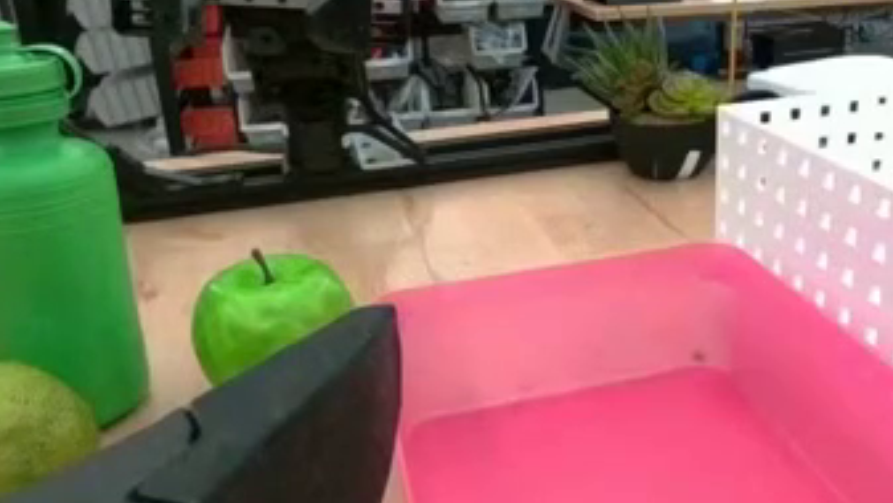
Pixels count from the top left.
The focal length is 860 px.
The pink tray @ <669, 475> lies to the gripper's right.
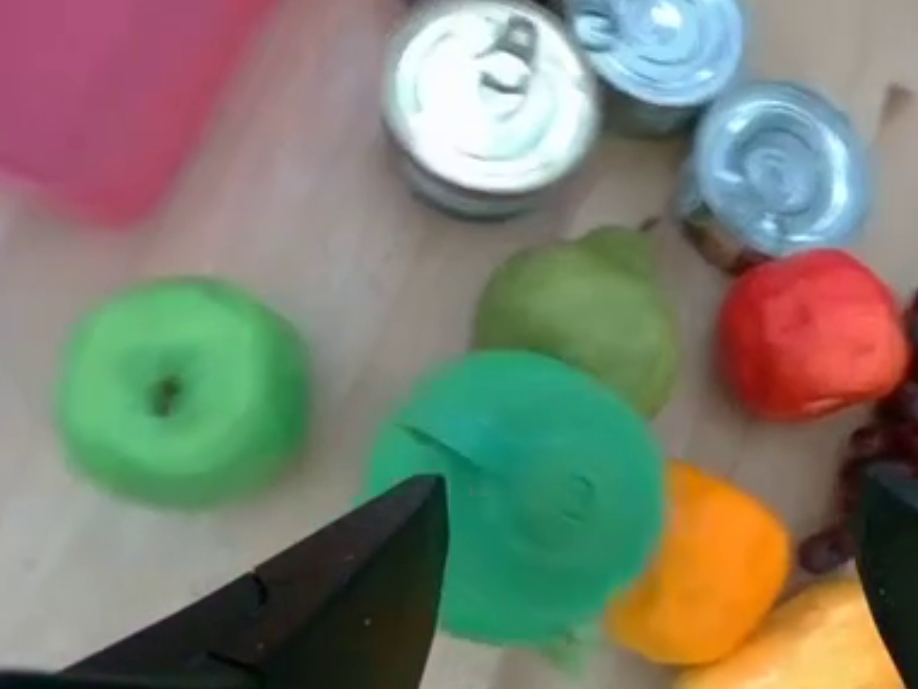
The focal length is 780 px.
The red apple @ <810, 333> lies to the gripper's right.
